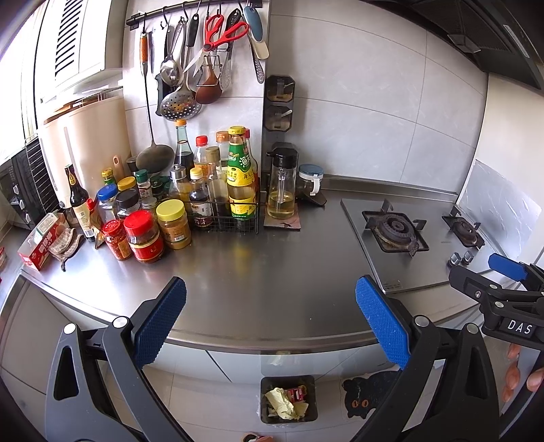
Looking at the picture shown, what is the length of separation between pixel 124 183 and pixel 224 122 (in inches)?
13.29

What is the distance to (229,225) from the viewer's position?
55.4 centimetres

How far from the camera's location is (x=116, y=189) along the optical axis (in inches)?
16.90

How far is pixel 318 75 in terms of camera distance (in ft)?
1.817

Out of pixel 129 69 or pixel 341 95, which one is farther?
pixel 341 95

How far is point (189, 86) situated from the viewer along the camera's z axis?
41.9 centimetres

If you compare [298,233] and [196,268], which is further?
[298,233]

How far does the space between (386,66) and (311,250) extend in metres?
0.687

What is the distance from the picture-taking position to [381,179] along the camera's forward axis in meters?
0.786

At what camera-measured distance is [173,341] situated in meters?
0.309

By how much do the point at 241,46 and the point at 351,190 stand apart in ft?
2.117

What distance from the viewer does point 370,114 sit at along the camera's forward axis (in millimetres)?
626

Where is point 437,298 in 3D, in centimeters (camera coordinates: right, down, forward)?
(42.3, 20.2, 38.2)

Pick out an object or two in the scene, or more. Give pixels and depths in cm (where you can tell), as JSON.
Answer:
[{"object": "two-burner gas stove", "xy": [394, 231], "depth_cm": 54.3}, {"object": "small red wrapper", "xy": [298, 394], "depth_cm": 56.7}, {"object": "steel counter", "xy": [272, 265], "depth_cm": 47.5}, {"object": "dark trash bin", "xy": [288, 417]}, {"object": "oil dispenser", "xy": [281, 183], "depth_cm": 54.1}]

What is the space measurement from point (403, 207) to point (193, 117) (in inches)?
31.89

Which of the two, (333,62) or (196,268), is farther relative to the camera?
(333,62)

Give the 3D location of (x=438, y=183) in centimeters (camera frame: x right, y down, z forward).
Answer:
(82.4, -17.7, 78.7)

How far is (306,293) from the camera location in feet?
1.356
